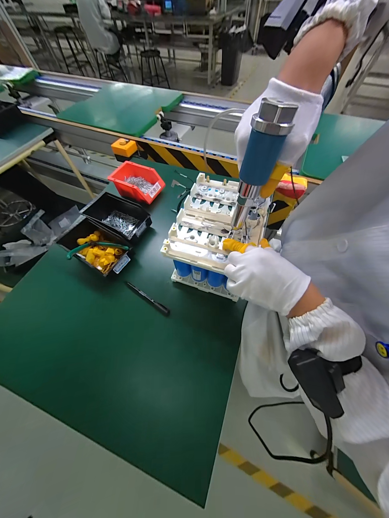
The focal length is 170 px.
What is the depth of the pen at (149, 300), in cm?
42.3
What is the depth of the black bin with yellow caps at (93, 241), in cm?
46.2
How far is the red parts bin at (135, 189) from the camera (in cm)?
58.9
